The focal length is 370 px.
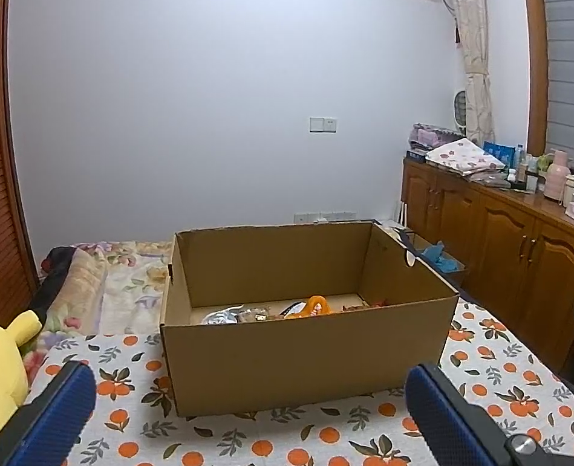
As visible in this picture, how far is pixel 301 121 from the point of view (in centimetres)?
215.3

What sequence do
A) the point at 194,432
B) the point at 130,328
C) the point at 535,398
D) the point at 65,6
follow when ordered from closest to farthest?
the point at 194,432
the point at 535,398
the point at 130,328
the point at 65,6

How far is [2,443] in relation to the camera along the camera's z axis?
55mm

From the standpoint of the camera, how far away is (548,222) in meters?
1.26

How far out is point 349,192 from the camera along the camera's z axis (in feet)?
7.83

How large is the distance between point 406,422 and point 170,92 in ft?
6.58

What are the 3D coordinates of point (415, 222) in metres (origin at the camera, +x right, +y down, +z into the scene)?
(0.836, -0.078, 2.316)

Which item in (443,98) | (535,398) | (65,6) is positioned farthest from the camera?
(443,98)

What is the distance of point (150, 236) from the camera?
2.17 m

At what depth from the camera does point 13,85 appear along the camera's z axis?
1.62 metres

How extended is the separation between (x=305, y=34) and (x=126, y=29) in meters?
1.02

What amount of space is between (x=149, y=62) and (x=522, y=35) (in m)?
2.12

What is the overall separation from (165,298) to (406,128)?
7.573 feet

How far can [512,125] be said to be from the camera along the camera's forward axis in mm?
1830

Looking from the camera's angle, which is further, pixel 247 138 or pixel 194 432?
pixel 247 138

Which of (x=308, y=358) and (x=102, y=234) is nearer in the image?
(x=308, y=358)

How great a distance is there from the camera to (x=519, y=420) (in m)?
0.33

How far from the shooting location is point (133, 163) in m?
1.99

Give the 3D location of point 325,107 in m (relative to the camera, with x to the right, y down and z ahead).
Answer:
(0.238, -0.754, 2.154)

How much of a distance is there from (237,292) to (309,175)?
1802 millimetres

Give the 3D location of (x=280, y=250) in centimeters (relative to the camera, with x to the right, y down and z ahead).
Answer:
(-1.0, 2.6, 55.0)

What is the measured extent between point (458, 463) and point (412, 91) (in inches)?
98.68

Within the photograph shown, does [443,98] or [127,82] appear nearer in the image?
[127,82]
